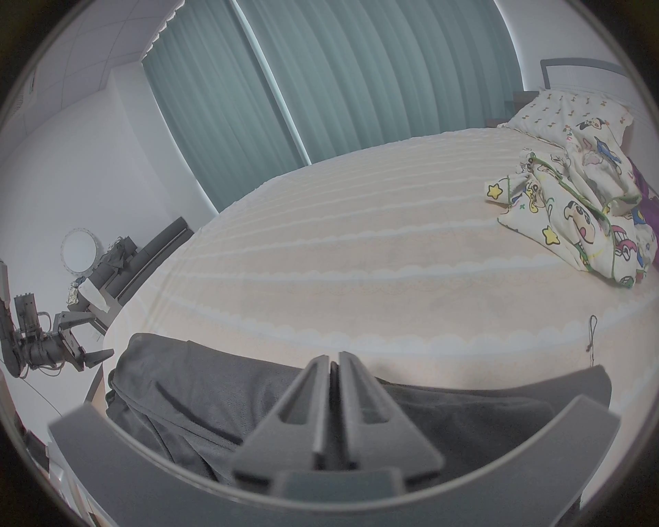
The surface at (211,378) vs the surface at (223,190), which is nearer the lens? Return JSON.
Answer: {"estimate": "surface at (211,378)"}
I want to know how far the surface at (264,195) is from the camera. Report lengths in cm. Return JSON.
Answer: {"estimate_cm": 80.5}
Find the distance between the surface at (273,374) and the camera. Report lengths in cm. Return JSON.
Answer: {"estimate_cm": 12.4}
